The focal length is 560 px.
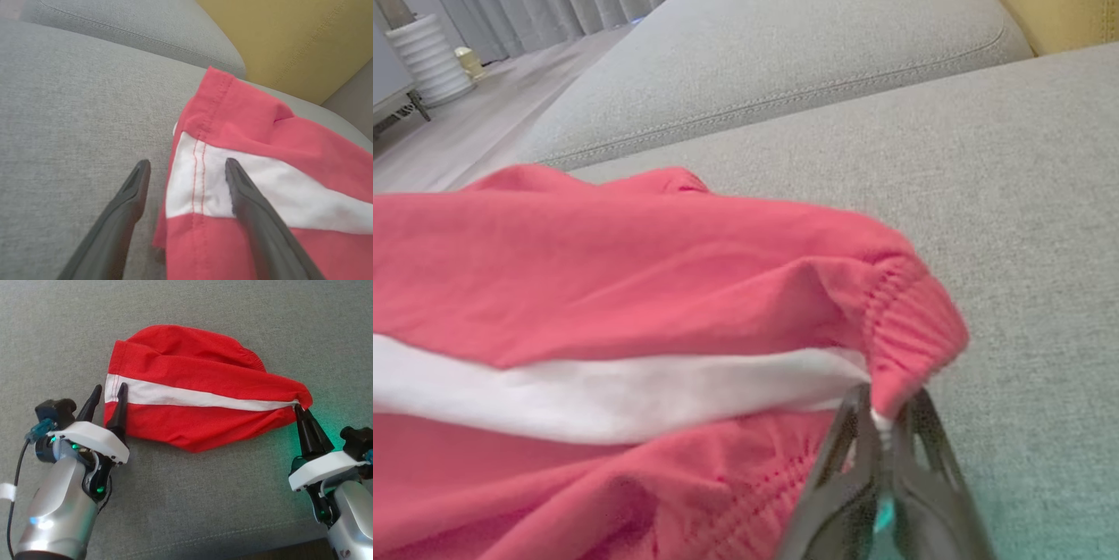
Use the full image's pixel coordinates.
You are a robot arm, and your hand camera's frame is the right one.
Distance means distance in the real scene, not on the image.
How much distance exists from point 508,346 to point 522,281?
0.066 ft

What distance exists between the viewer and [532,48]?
3867mm

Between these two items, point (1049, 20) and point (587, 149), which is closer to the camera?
point (1049, 20)

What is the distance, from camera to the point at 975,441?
0.391 feet

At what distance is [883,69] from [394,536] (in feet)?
1.622

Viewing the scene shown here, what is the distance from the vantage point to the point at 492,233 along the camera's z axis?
0.171m

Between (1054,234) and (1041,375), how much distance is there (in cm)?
5.9

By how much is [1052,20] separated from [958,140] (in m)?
0.354

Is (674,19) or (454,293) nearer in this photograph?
(454,293)

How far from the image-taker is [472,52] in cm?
356.1

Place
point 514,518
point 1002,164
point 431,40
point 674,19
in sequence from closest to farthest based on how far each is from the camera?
1. point 514,518
2. point 1002,164
3. point 674,19
4. point 431,40

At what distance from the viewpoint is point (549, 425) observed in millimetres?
130

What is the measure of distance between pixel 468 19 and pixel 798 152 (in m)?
4.142

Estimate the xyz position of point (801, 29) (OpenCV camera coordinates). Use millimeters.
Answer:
(58, -247, 593)

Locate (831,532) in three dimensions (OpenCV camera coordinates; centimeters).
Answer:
(1.1, 3.3, 6.8)

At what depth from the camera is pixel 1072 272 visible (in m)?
0.148

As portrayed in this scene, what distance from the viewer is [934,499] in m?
0.069

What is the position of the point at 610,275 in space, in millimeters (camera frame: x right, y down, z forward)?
(-32, 0, 149)

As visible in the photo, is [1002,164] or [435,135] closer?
[1002,164]

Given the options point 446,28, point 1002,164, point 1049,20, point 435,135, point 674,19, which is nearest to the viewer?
point 1002,164

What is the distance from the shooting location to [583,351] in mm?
135

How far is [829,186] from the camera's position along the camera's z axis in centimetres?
23.8

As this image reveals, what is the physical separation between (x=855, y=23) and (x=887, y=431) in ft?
1.837
